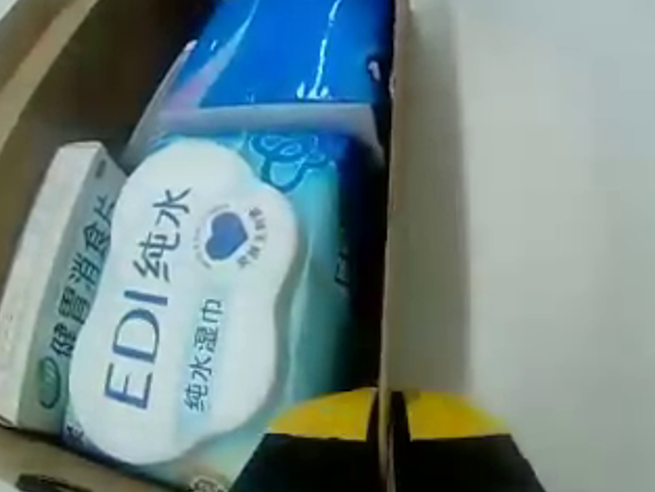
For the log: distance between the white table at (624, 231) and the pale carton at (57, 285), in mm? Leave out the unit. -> 241
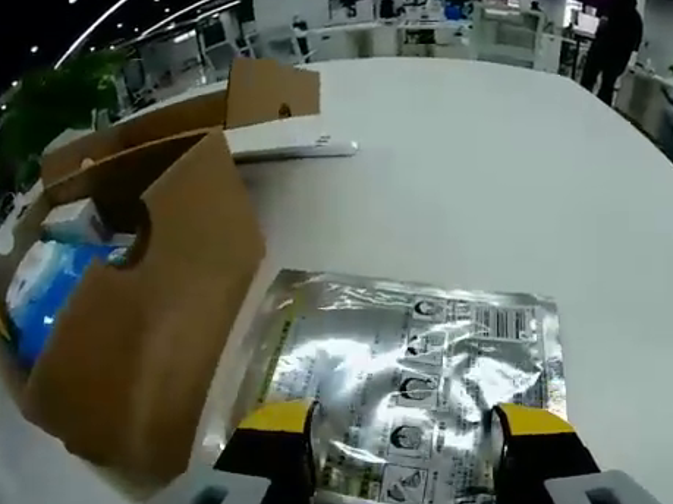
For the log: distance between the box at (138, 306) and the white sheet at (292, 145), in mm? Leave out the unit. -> 264
